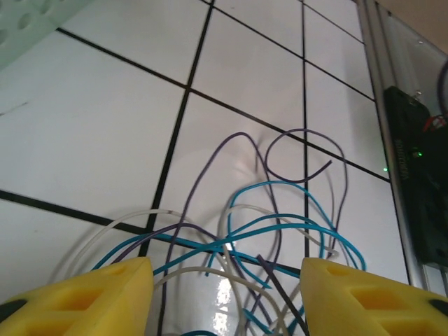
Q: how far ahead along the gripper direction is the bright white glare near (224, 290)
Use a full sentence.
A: For the fingertips to be even with the bright white glare near (224, 290), the arm must advance 1.2 in.
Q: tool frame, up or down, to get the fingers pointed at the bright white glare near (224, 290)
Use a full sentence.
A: In the end effector's frame, the vertical direction toward the bright white glare near (224, 290) is down.
